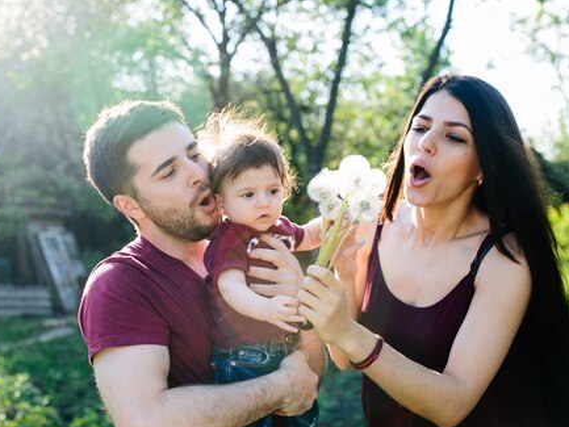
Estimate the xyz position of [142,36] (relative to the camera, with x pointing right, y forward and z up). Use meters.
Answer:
(-2.13, 10.42, 2.66)

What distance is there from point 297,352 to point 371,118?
5.83 metres

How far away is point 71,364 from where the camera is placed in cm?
788

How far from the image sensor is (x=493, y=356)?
2.10 meters

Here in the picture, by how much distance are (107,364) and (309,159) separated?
17.2 feet

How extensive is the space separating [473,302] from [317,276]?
1.86 feet

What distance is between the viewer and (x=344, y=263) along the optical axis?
2424 mm

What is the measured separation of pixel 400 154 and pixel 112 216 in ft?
37.3

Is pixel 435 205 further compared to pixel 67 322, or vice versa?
pixel 67 322

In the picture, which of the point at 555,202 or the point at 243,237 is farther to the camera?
the point at 555,202

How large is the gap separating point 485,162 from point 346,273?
1.99ft

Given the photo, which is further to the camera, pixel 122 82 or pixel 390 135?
pixel 122 82

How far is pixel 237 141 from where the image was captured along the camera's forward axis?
2386 millimetres

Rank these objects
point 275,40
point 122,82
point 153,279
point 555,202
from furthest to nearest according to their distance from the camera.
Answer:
point 122,82 → point 275,40 → point 555,202 → point 153,279

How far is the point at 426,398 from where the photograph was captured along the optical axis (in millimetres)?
2006

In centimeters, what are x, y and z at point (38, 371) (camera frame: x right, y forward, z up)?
(-274, 762, -176)

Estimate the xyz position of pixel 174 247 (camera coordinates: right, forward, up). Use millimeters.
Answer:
(-377, 2360, -117)

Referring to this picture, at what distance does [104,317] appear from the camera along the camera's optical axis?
2.01m

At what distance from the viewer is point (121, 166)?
90.8 inches

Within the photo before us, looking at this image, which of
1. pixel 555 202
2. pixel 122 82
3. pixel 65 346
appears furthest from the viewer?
pixel 122 82

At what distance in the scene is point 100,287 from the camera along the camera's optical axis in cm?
208

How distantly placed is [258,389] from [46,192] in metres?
14.2

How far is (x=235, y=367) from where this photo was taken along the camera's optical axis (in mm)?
2236
